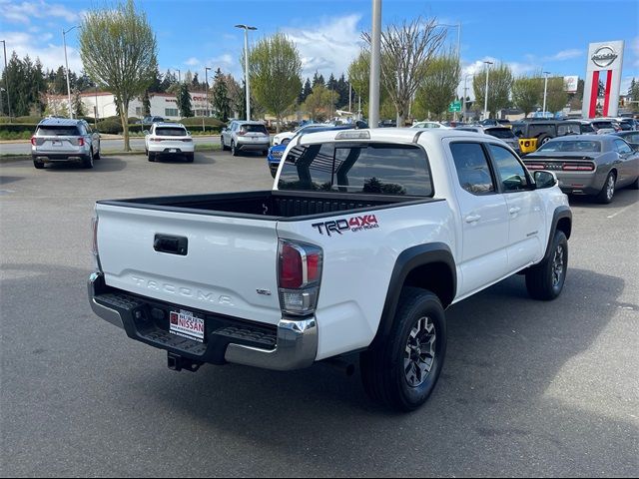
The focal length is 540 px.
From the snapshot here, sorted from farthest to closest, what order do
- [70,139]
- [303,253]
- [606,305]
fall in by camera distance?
[70,139] > [606,305] > [303,253]

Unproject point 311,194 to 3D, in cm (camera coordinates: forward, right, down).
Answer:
(493, -8, -41)

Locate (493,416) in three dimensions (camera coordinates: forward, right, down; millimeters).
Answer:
(3600, 1159, 1179)

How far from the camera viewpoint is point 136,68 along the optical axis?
24.9m

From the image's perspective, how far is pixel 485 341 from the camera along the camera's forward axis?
4.95 metres

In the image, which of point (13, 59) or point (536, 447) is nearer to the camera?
point (536, 447)

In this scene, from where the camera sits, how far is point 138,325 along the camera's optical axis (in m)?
3.58

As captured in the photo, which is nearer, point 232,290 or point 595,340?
point 232,290

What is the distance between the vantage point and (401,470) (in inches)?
119

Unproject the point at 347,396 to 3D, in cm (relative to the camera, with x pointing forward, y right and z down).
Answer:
(393, 21, 114)

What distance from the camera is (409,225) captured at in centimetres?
365

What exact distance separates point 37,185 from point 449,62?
3118cm

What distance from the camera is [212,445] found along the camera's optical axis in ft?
10.7

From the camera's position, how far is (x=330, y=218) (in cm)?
307

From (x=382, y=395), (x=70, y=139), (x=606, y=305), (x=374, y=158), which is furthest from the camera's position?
(x=70, y=139)

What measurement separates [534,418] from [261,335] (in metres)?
1.93

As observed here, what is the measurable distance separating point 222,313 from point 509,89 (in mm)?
63101

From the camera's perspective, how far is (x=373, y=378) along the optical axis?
3.50 metres

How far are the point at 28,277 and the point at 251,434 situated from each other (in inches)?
188

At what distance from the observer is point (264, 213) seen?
5.16 m

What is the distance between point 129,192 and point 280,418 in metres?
13.8

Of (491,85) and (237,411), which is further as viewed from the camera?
(491,85)

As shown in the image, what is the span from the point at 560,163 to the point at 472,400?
10.9m
